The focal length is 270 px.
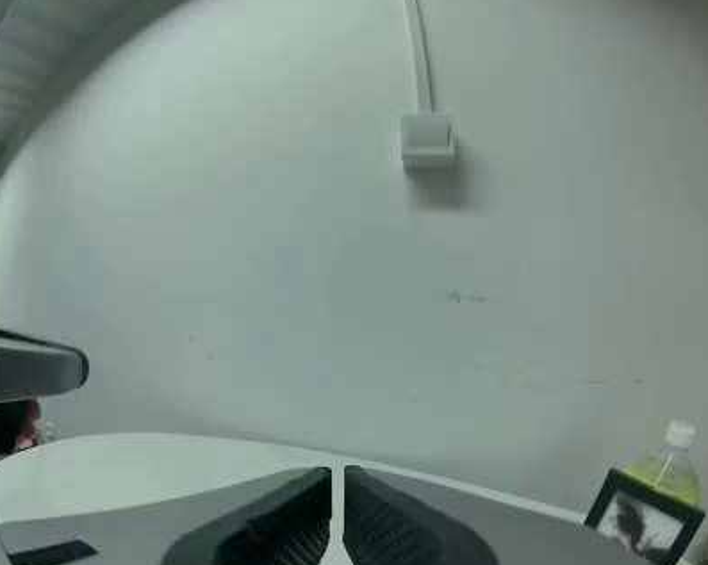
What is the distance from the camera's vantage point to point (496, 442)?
0.41 m

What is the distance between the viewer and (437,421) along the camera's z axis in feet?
1.45

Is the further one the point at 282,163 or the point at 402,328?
the point at 282,163

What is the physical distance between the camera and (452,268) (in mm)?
464

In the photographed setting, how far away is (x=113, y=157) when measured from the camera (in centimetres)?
69.3

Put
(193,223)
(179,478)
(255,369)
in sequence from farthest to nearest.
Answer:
(193,223), (255,369), (179,478)

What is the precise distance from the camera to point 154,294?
1.995 feet

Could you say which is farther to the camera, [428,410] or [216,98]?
[216,98]

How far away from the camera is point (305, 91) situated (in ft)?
1.80

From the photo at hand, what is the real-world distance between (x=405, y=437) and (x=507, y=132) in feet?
1.99

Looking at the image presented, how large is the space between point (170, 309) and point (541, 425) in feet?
2.81

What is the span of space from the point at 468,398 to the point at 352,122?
57.0 cm

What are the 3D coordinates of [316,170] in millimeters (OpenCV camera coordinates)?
(-72, -224, 529)

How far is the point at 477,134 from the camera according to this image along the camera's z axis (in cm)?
47.0

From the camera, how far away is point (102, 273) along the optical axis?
0.67 meters

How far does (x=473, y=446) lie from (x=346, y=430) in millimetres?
247

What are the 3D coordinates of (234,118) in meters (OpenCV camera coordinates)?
(-0.274, -0.400, 0.583)

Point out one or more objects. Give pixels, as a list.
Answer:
- green bottle [671,474]
